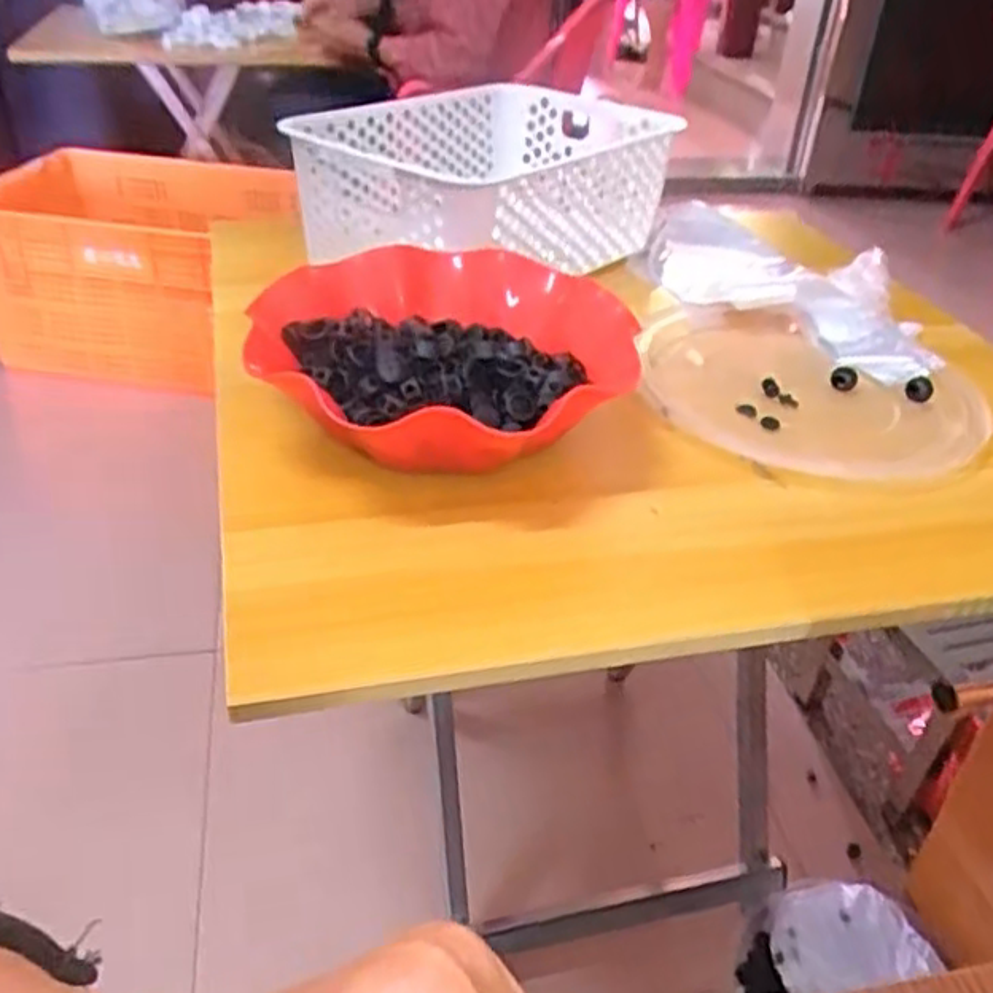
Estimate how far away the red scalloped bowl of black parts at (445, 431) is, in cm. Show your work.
Opposite edges: (242, 358), (639, 358)
Real span ≈ 24.9 cm
Span in the image = 639 − 242 = 397 px
Focal length ≈ 920 px
Depth = focal length × real span / span in the image = 920 × 24.9 / 397 = 57.7 cm
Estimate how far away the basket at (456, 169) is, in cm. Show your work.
Opposite edges: (277, 128), (672, 146)
Real span ≈ 36.6 cm
Span in the image = √((672 − 277)² + (146 − 128)²) = 395 px
Depth = focal length × real span / span in the image = 920 × 36.6 / 395 = 85.2 cm
